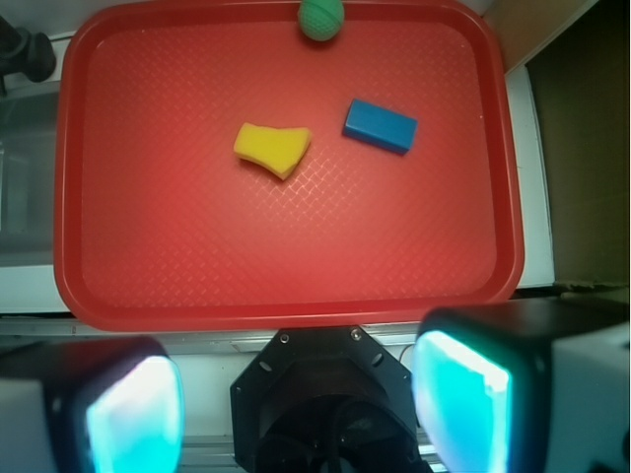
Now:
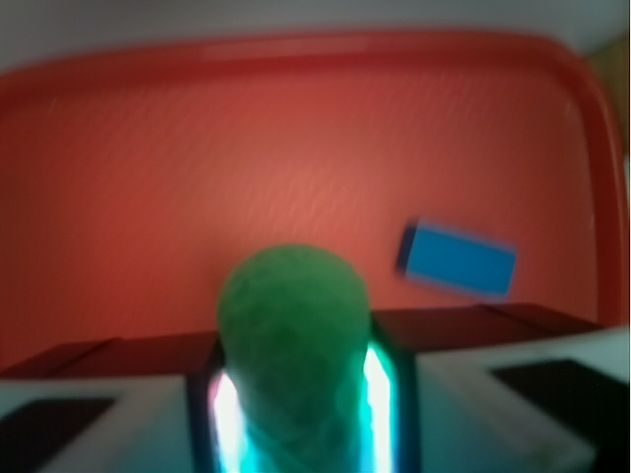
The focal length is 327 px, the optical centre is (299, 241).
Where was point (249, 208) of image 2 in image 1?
[252, 93]
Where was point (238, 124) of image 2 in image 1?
[249, 46]
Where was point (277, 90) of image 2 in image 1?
[273, 28]
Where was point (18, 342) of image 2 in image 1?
[98, 169]
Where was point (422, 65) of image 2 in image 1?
[362, 17]
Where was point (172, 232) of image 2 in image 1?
[205, 104]
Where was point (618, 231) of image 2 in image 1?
[498, 116]
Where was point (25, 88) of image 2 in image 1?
[124, 21]
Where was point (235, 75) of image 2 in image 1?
[249, 20]
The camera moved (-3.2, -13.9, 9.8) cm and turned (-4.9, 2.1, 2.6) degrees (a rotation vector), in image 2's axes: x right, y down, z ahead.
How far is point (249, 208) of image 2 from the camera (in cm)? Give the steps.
Match in image 1: (252, 93)
Lens distortion: small
Without the rotation = (252, 93) rotated by (4.9, -2.1, -2.6) degrees = (230, 59)
Disparity in y = 59 - 208 = -149 px
Pixels from centre = 59 - 241 = -182 px
Depth = (focal length * move down - pixels from centre * move ahead) / disparity = (327 * (-13.9) - (-182) * 9.8) / (-149) = (-4545.3 - (-1783.6)) / (-149) = -2761.7 / (-149) = 18.5 cm
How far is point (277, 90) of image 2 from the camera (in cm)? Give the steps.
Match in image 1: (273, 28)
Lens distortion: too large to triangulate
Depth ~ 17.9 cm
